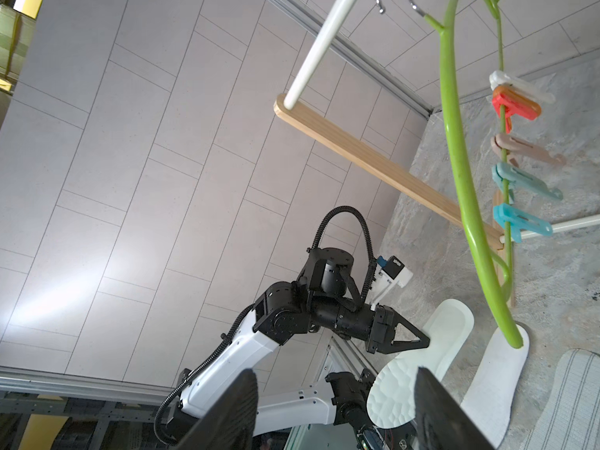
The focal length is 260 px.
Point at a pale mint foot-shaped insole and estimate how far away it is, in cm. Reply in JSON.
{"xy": [566, 427], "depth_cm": 34.7}
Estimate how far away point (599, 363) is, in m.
0.34
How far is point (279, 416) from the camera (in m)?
0.48
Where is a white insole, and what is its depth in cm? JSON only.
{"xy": [391, 405], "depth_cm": 42.6}
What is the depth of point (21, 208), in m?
0.59
